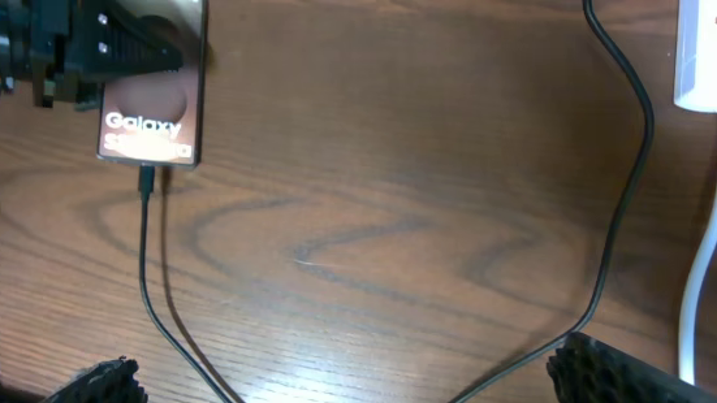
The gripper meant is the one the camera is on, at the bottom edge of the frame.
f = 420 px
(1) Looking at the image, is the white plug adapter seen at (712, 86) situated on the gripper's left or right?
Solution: Right
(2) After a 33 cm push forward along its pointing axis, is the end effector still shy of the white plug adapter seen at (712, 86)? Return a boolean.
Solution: False
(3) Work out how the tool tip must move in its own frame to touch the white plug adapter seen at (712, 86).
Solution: Right by 27.5 cm, then up by 4.1 cm, then forward by 25.0 cm
